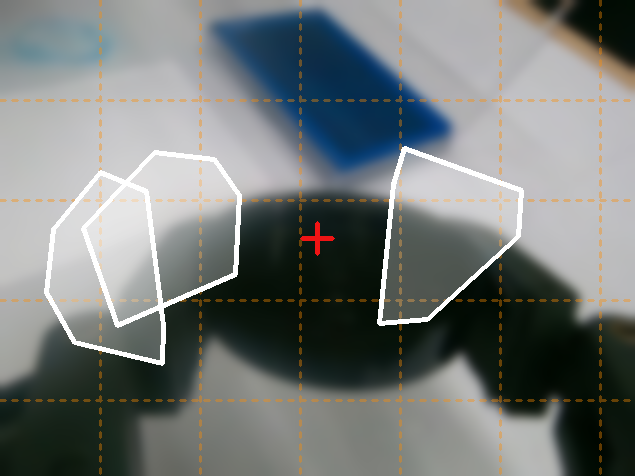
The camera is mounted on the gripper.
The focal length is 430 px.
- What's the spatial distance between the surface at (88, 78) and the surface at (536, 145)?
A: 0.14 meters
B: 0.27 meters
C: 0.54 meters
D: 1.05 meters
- B
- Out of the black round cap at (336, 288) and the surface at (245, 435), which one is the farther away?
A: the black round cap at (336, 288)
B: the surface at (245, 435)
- B
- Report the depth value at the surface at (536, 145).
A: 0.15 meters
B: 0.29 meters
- B
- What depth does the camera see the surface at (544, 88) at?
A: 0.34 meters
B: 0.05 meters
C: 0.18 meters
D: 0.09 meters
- A
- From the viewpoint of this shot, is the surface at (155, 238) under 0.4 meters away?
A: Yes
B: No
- A
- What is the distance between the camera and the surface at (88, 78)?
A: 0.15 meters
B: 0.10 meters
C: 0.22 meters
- C
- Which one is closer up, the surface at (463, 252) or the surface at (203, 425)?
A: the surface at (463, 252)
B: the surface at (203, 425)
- A
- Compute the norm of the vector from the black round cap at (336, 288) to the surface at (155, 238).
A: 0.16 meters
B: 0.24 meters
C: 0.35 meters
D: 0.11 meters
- D
